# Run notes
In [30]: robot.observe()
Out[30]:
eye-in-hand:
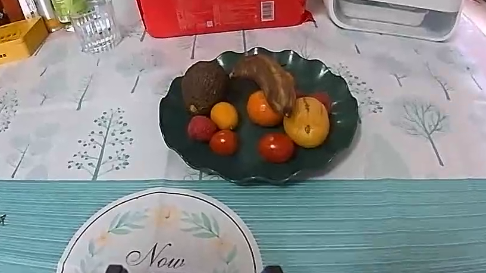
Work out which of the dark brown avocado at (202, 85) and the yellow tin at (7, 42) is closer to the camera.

The dark brown avocado

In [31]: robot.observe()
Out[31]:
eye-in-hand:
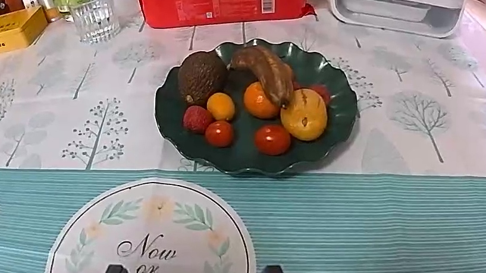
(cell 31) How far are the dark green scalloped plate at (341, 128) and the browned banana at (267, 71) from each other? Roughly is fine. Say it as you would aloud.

Four inches

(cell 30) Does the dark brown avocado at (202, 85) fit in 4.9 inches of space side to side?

Yes

